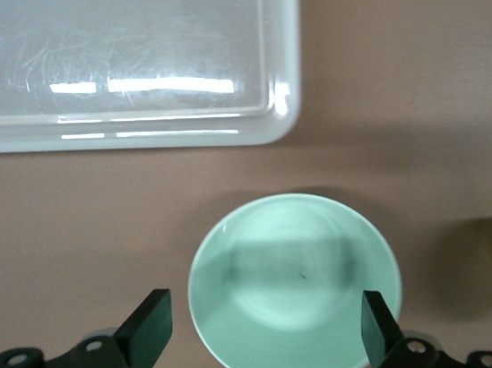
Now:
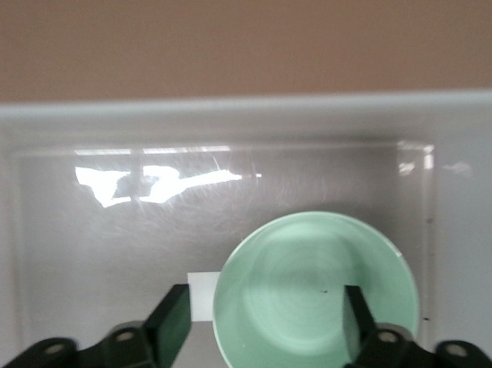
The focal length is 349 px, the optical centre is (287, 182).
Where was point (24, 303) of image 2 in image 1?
out of view
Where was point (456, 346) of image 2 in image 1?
on the gripper
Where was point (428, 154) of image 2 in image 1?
out of view
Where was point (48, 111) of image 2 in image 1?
out of view
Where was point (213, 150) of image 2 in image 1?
out of view
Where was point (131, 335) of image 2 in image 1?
on the gripper
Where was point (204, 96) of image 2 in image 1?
out of view
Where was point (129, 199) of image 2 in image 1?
out of view
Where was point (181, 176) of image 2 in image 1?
out of view
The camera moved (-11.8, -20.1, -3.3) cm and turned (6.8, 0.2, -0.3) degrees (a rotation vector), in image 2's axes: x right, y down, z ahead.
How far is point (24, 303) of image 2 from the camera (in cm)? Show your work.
Same point in image 1: out of view, so can't triangulate
Estimated depth ~ 24.3 cm
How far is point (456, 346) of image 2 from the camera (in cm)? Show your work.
Same point in image 1: it moves with the camera, so can't triangulate
Estimated depth ~ 10.3 cm
